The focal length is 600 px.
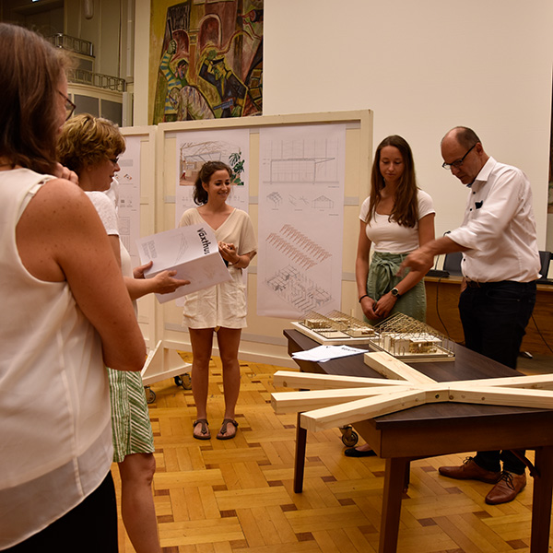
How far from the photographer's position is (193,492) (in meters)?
2.92

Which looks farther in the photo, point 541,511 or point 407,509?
point 407,509

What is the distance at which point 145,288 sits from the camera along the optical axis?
2.09 meters

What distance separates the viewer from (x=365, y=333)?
110 inches

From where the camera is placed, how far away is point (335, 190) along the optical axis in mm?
4672

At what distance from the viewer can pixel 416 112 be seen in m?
7.61

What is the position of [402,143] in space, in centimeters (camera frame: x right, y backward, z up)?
(70, -333, 74)

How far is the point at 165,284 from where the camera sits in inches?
95.6

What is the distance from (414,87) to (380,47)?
2.32 feet

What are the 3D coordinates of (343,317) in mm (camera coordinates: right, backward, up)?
(355, -3172, -218)

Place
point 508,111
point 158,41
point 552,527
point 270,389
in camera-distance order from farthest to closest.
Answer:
point 158,41
point 508,111
point 270,389
point 552,527

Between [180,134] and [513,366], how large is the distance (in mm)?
3440

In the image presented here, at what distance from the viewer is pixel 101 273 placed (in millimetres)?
1033

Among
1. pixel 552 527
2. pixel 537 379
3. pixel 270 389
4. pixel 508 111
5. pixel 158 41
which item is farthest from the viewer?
pixel 158 41

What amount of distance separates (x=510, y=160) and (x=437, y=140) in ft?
3.05

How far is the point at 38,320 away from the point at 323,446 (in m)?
2.78

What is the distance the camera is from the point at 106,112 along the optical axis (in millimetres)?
11250

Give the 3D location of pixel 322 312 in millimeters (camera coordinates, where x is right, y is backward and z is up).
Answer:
(361, -4719, -288)

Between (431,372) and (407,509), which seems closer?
(431,372)

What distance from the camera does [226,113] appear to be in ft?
32.7

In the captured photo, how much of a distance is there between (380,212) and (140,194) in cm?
253

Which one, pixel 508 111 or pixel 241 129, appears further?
pixel 508 111

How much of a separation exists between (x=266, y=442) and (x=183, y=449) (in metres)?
0.49
